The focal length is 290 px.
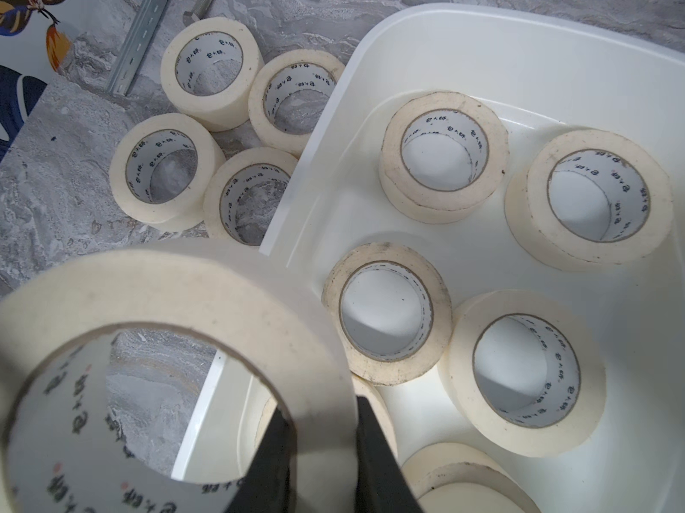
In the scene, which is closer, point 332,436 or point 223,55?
point 332,436

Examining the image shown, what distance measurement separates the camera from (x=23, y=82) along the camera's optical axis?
38.1cm

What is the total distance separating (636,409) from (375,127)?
1.105 feet

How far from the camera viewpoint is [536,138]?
0.321m

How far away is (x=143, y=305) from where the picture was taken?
6.6cm

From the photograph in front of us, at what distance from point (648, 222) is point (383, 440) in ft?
1.046

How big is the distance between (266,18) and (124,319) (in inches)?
17.28

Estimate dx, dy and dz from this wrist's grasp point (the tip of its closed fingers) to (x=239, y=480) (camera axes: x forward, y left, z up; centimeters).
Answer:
(1.8, 3.6, -3.4)

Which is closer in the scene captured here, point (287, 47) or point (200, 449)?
point (200, 449)

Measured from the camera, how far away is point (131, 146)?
300 millimetres

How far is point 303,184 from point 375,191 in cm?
10.6

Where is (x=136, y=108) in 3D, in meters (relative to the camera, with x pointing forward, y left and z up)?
(0.347, 0.262, 0.175)

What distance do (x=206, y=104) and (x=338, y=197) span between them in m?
0.185

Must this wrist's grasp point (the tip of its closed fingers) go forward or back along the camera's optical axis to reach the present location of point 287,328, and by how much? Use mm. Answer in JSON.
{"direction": "back", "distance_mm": 25}

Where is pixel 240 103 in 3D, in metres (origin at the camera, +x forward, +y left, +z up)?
(0.326, 0.120, 0.167)

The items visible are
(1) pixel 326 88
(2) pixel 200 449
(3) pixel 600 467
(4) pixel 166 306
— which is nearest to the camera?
(4) pixel 166 306

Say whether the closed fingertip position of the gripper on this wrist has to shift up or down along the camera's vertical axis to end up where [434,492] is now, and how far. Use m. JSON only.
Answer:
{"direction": "down", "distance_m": 0.116}

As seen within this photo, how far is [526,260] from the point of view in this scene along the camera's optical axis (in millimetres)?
296

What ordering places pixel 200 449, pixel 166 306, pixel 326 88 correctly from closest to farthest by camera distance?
pixel 166 306 < pixel 200 449 < pixel 326 88

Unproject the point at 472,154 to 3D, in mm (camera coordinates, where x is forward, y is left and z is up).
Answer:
(313, -137, 101)

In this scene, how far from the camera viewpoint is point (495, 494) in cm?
22.1

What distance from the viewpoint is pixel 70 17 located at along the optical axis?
0.405 m

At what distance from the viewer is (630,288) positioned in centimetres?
28.7

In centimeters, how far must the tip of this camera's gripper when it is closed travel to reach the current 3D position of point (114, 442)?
8.0

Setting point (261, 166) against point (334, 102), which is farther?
point (261, 166)

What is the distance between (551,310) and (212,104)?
1.277 feet

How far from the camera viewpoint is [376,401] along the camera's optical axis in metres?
0.241
